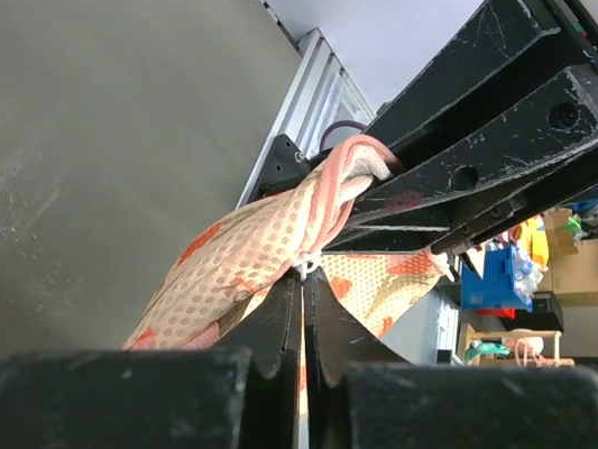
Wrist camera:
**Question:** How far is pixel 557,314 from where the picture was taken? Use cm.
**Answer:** 342.9 cm

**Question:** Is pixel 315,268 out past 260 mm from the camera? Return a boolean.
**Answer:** false

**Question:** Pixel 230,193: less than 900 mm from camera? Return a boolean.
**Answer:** true

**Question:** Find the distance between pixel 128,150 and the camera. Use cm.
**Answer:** 37.1 cm

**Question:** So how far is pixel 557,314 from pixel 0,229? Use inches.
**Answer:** 154.3 in

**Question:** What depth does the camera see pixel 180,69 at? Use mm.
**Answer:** 429 mm

